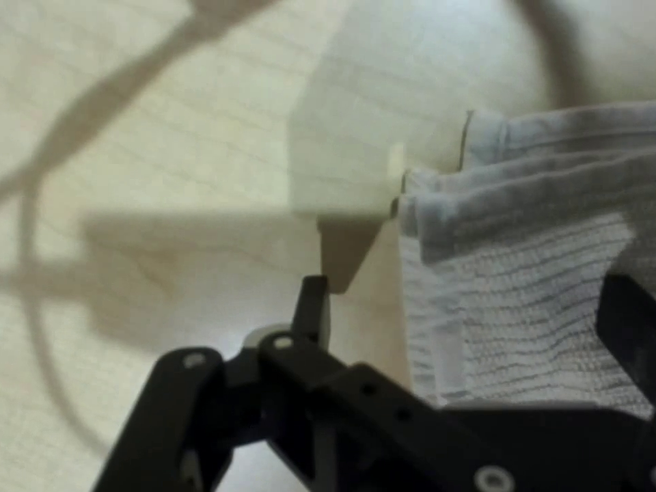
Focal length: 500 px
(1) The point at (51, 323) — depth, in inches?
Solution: The depth is 7.2 in.
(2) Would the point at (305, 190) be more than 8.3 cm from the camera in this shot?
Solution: yes
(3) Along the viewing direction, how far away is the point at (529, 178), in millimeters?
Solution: 138 mm or so.
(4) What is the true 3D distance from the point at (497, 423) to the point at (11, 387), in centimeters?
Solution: roughly 17.8 cm
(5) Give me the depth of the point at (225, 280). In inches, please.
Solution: 6.8 in from the camera.
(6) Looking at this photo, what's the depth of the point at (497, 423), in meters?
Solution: I'd say 0.089 m.
